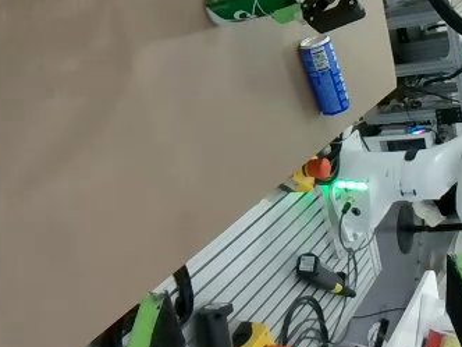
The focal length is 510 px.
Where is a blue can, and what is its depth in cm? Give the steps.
Position in the image: (316, 50)
Edge pixels: (313, 38), (337, 113)
Size in pixels = √((337 - 313)² + (113 - 38)²) = 79 px
Physical size ≈ 13.4 cm
Distance = focal length × physical size / size in pixels = 510 × 13.4 / 79 = 86.5 cm
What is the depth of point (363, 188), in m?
1.096
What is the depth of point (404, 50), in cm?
318.1
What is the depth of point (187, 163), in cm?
58.9
